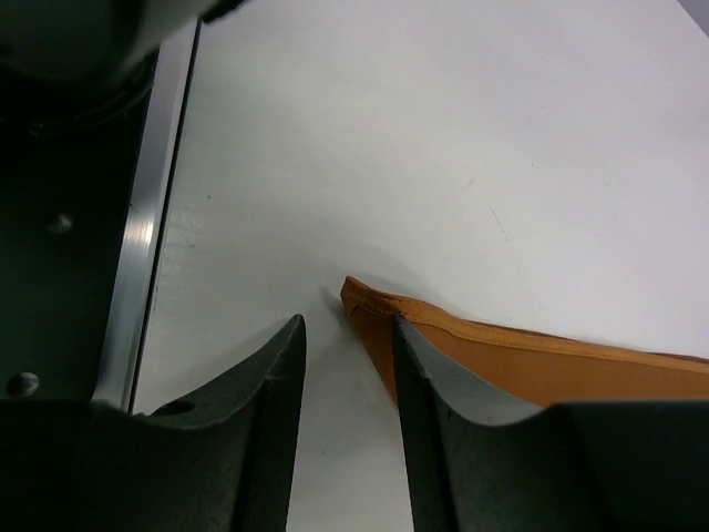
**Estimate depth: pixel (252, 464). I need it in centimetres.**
Around 7.1 cm

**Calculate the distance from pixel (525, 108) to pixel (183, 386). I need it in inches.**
Around 8.9 in

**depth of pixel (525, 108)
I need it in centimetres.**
Around 24.5 cm

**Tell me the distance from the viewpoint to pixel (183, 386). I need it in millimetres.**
Around 131 mm

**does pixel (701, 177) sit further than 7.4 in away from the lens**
Yes

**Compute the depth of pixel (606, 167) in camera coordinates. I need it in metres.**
Around 0.293 m

